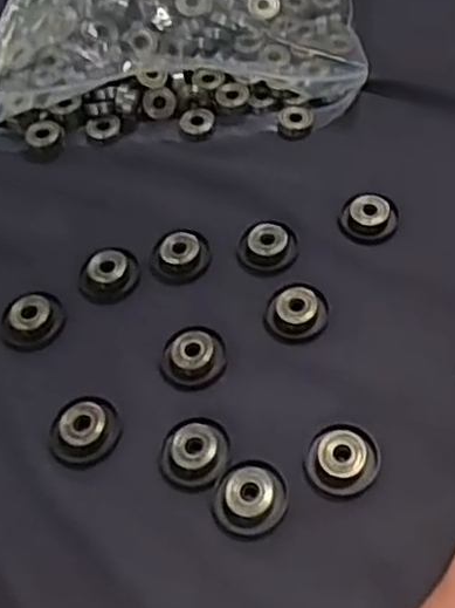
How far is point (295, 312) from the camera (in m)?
0.409
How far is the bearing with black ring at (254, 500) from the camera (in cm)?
35.8
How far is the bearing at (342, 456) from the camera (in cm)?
36.7
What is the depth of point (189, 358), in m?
0.397
